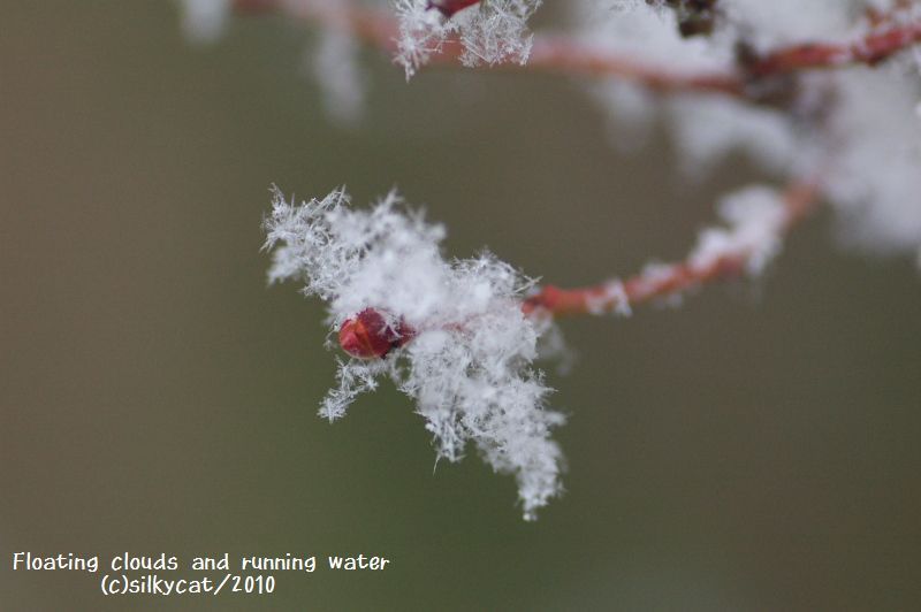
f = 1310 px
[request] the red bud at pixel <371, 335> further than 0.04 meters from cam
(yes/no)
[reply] yes
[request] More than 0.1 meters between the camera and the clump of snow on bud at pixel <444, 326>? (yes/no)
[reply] no
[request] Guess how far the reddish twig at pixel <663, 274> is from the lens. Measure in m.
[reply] 0.089
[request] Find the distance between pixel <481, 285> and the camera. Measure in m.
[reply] 0.077
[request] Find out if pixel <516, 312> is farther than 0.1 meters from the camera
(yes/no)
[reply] no
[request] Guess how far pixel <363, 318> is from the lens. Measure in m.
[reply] 0.075
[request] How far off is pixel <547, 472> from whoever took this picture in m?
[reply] 0.079
